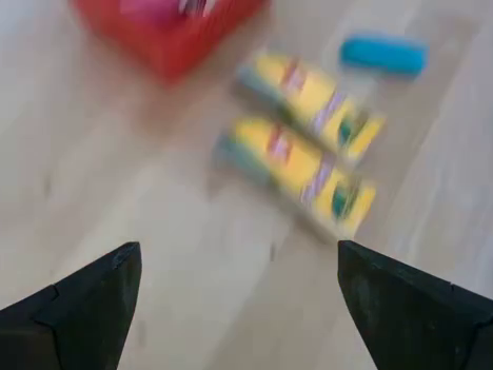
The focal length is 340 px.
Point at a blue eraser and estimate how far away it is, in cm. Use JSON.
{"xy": [393, 56], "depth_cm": 23.8}
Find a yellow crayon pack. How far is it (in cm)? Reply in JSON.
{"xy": [292, 84], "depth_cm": 20.9}
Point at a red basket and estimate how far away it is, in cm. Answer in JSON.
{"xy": [173, 49], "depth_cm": 18.9}
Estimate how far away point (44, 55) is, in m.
0.23
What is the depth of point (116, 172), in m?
0.21
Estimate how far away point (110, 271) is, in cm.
8.3
